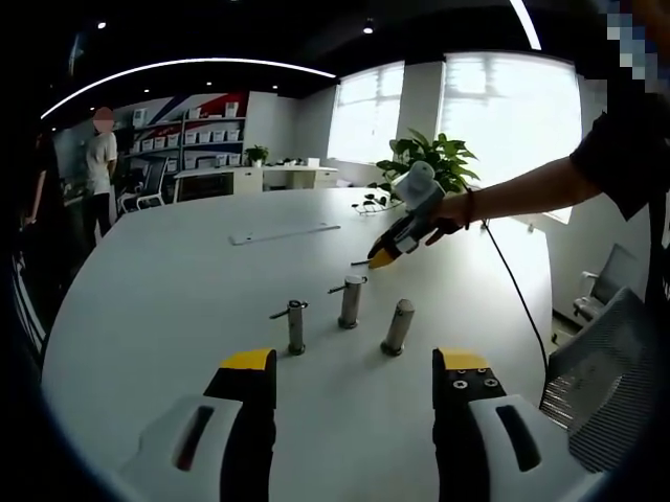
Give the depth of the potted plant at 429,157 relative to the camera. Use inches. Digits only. 30.4
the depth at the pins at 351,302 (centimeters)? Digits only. 24.9
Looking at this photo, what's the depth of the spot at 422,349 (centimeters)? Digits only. 23.7
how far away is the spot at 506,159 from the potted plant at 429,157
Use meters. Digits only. 1.794
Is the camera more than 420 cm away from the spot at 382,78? nope
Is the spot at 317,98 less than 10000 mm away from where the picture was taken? yep
